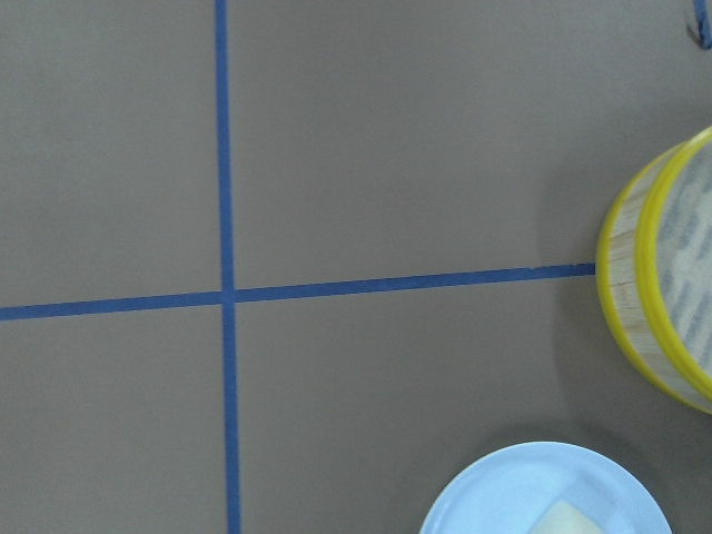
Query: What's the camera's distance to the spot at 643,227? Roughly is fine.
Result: roughly 317mm
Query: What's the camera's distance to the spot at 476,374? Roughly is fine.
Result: roughly 376mm
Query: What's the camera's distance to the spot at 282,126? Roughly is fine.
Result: roughly 388mm
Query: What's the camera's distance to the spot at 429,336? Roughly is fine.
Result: roughly 378mm
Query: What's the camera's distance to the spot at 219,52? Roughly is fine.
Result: roughly 393mm
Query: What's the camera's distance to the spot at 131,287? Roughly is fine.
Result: roughly 374mm
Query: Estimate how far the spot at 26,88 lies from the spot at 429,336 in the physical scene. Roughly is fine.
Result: roughly 354mm
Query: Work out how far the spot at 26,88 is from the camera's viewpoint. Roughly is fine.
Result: roughly 386mm
